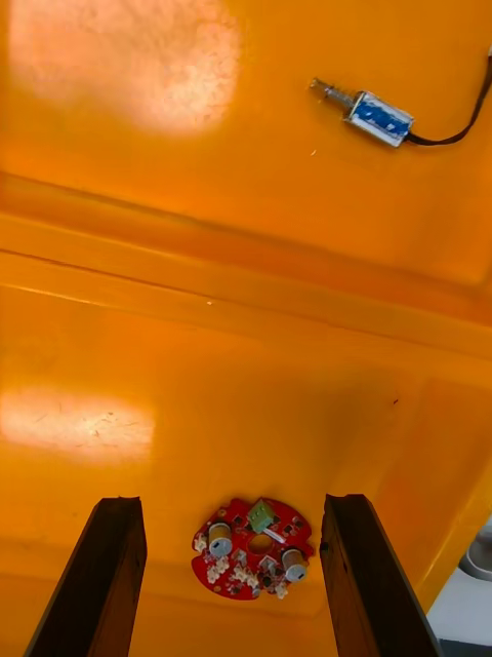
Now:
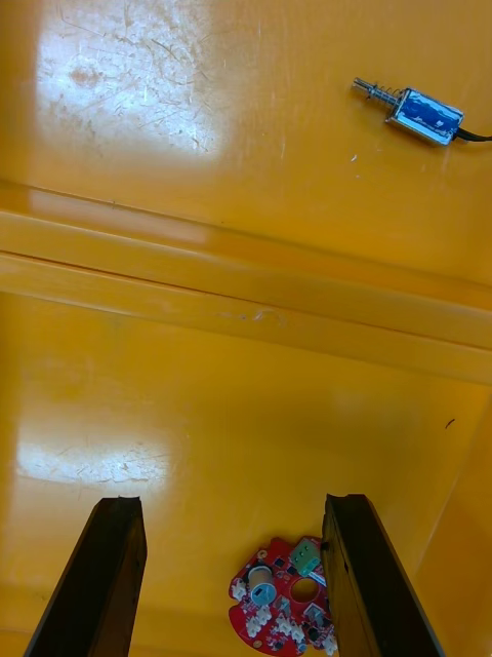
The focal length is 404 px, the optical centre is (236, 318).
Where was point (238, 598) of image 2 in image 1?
[199, 550]
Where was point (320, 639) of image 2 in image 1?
[273, 585]
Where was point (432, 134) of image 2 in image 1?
[384, 136]
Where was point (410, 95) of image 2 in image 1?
[364, 98]
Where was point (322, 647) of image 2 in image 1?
[274, 592]
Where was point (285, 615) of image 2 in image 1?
[242, 565]
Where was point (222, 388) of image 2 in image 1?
[186, 365]
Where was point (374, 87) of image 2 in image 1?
[331, 88]
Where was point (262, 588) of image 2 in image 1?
[220, 542]
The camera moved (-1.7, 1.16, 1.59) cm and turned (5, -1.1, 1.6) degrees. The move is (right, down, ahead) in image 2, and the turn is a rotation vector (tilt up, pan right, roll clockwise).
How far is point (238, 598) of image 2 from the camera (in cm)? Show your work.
In image 1: (199, 550)
Lens distortion: small
Corrected for the turn = (199, 550) rotated by (-5, 1.1, -1.6) degrees = (212, 600)
Shift in x = 212 - 238 = -26 px
Pixels from centre = 212 - 236 = -24 px
Depth = (focal length * move right - pixels from centre * move ahead) / shift = (404 * (-1.7) - (-24) * 1.59) / (-26) = (-686.8 - (-38.16)) / (-26) = -648.64 / (-26) = 24.9 cm
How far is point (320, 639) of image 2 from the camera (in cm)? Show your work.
In image 1: (273, 585)
Lens distortion: small
Corrected for the turn = (273, 585) rotated by (-5, 1.1, -1.6) degrees = (292, 638)
Shift in x = 292 - 320 = -28 px
Pixels from centre = 292 - 236 = 56 px
Depth = (focal length * move right - pixels from centre * move ahead) / shift = (404 * (-1.7) - 56 * 1.59) / (-28) = (-686.8 - 89.04) / (-28) = -775.84 / (-28) = 27.7 cm
